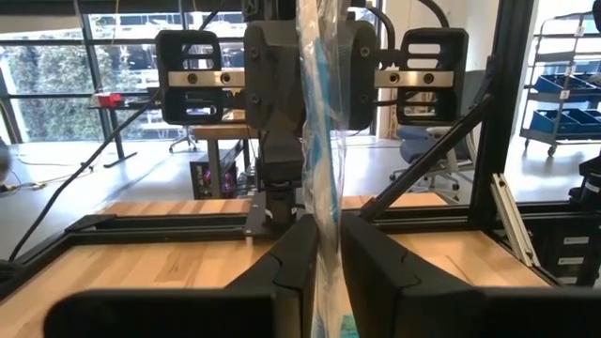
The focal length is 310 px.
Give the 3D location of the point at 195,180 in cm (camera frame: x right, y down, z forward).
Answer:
(-80.8, 6.7, 230.1)

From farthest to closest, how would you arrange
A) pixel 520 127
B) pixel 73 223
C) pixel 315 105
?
pixel 520 127 > pixel 73 223 > pixel 315 105

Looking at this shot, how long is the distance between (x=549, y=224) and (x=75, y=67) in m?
5.148

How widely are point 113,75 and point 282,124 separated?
4.828 metres

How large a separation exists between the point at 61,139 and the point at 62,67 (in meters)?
0.995

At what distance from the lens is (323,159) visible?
0.351ft

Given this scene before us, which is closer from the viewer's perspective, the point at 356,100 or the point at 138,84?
the point at 356,100

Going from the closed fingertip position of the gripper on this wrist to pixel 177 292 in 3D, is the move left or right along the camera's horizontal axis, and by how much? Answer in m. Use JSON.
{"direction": "left", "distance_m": 0.024}

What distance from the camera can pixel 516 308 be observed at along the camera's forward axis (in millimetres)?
35

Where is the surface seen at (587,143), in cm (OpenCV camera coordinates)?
(333.8, -33.6, 352.2)

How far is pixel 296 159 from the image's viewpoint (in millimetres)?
492

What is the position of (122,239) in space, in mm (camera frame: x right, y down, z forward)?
(-313, 118, 525)

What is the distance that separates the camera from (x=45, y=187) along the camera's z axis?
128.87 inches

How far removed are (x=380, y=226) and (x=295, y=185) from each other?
0.168 m

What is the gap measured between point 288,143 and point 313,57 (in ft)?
1.253

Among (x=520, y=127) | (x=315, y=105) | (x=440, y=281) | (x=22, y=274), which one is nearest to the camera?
(x=440, y=281)

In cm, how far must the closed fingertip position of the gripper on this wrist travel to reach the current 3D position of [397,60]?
12.5

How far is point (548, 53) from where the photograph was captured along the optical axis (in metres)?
3.441

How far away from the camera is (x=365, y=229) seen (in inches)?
3.55

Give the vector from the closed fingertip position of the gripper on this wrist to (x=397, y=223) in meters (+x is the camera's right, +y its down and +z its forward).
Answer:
(0.159, 0.073, 0.428)

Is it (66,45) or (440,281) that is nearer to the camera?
(440,281)

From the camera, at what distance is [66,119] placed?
4195 mm

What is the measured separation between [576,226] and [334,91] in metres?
0.646

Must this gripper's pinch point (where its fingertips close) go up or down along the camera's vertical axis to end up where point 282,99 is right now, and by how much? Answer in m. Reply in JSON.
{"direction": "up", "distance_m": 0.059}

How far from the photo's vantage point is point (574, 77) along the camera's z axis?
3342 millimetres

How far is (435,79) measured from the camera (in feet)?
0.592

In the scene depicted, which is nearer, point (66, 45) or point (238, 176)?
point (238, 176)
